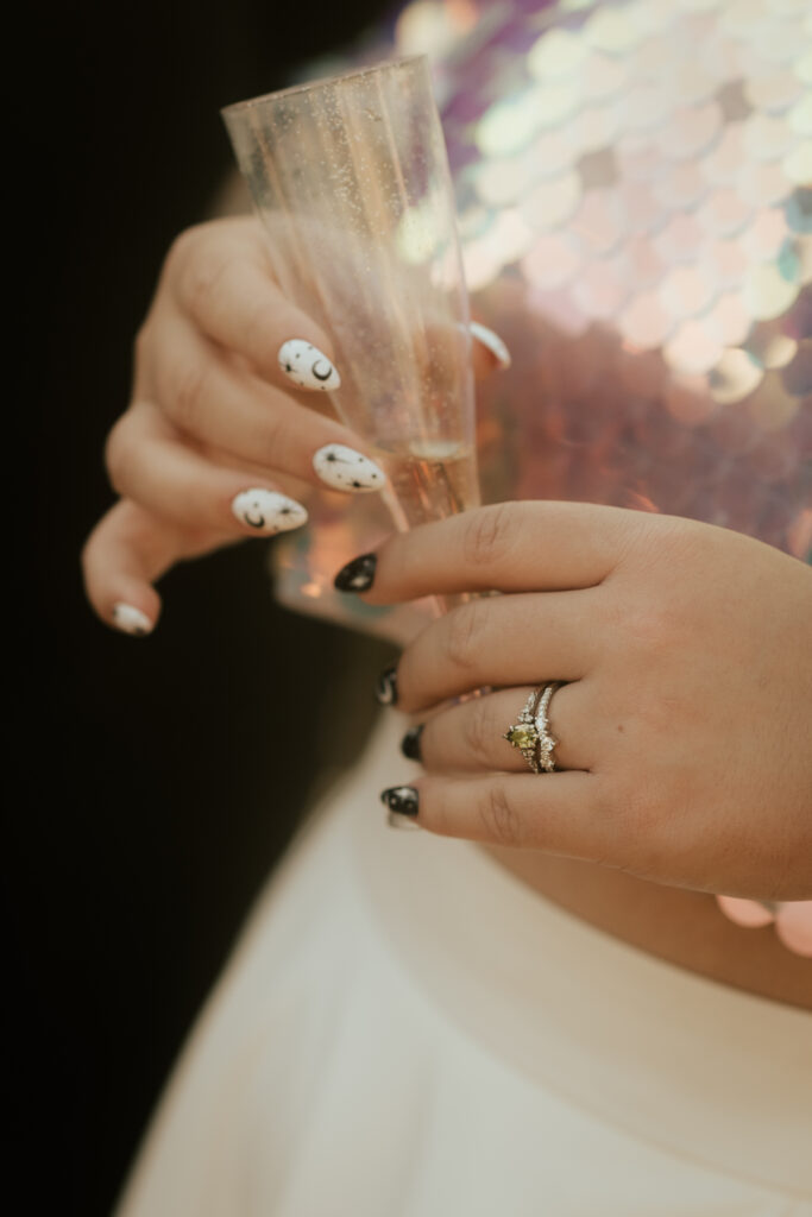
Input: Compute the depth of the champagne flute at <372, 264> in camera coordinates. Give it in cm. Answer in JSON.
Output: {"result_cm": 31.0}
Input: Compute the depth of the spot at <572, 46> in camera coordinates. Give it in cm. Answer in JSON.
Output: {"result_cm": 41.4}
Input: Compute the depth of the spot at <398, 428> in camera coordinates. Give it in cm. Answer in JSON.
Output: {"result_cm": 33.2}
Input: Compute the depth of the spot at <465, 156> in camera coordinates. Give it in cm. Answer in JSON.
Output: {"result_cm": 43.1}
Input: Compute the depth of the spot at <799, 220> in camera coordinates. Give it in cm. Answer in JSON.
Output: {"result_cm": 37.1}
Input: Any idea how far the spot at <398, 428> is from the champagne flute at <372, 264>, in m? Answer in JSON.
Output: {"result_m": 0.044}
